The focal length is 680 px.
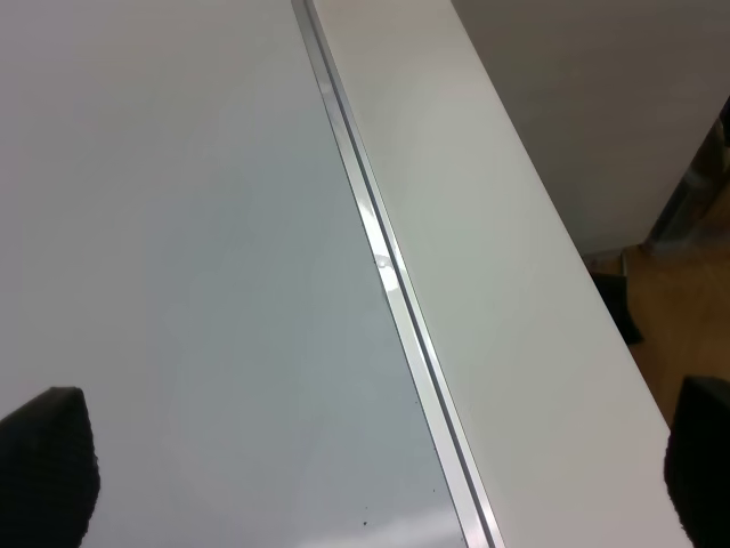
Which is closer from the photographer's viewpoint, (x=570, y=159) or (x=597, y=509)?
(x=597, y=509)

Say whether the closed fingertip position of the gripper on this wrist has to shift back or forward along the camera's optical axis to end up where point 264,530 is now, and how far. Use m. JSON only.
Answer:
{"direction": "forward", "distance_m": 0.219}

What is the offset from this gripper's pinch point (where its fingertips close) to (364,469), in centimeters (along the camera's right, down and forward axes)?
(-0.4, 6.9, 23.9)

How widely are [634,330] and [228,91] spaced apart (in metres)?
0.97

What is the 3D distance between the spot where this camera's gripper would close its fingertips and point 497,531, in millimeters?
249

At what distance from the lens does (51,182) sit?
0.47 meters

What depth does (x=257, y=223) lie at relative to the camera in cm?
46.0

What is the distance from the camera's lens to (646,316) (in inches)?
51.06

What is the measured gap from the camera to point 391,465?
361 millimetres

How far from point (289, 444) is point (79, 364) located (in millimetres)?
129

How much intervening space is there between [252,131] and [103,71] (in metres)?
0.14

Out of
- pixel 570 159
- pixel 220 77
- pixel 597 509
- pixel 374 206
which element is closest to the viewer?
pixel 597 509

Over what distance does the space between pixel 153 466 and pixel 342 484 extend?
0.10 m

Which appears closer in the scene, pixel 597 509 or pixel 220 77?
pixel 597 509

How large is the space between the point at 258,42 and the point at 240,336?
0.960 ft

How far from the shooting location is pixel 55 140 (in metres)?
0.50

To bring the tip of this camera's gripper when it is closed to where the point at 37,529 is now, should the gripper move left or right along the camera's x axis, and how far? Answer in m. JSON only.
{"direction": "left", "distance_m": 0.052}

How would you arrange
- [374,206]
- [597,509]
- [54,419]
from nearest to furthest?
1. [54,419]
2. [597,509]
3. [374,206]

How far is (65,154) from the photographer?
49.3cm

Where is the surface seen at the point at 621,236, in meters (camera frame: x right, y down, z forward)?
(0.449, -0.072, 1.204)

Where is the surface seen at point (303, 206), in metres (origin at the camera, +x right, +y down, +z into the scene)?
(-0.040, -0.049, 0.470)

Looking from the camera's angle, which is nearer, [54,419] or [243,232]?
[54,419]

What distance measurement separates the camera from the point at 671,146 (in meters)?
1.01

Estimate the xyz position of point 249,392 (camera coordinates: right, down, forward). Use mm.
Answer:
(-63, 63, 384)

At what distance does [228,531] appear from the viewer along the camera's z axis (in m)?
0.34

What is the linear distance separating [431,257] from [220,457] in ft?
0.60

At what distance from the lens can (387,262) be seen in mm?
444
